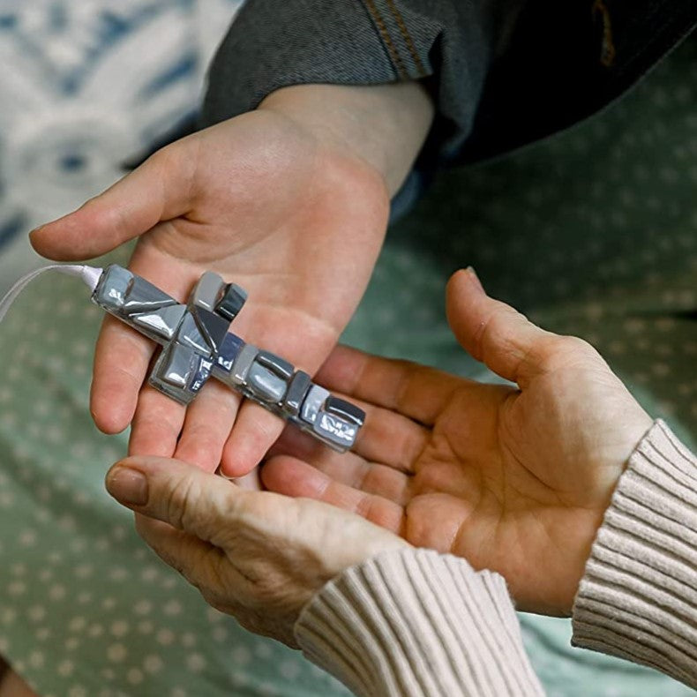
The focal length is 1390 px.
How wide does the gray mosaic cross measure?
About 51 millimetres

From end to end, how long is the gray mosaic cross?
About 125 millimetres

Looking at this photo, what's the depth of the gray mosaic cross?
About 580 millimetres

